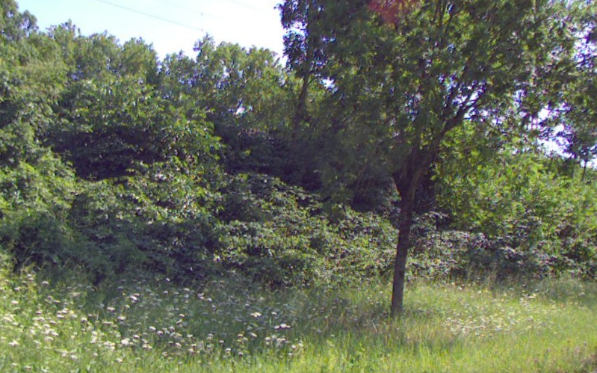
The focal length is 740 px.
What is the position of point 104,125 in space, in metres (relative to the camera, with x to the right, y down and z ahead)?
(-4.39, -1.38, 16.53)

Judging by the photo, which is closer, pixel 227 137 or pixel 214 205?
pixel 214 205

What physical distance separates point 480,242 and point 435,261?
4.58 metres

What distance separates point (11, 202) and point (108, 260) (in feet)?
7.58

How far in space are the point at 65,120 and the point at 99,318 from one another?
7.70 meters

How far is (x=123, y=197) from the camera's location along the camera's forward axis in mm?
15455

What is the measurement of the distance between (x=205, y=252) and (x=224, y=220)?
3062mm

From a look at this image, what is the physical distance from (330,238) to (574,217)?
16.2 metres

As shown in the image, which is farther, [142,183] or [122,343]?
[142,183]

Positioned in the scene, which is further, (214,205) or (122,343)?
(214,205)

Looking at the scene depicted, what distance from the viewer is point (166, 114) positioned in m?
16.7

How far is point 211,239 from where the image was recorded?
49.8 feet

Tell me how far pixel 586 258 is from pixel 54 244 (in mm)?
23211

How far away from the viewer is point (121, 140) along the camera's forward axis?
16606 mm

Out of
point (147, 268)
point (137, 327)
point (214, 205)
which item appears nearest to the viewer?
point (137, 327)

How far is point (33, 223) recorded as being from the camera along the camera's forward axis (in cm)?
1106

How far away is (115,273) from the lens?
38.2 feet

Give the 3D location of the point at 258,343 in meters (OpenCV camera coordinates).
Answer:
(-0.52, 1.94, 9.52)

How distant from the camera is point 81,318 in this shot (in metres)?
9.39

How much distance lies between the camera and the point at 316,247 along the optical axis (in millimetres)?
18204

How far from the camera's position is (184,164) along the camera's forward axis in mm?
16055

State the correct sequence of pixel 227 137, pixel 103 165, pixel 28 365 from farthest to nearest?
pixel 227 137 → pixel 103 165 → pixel 28 365

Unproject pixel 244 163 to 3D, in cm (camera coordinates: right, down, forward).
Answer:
(-158, -65, 2160)
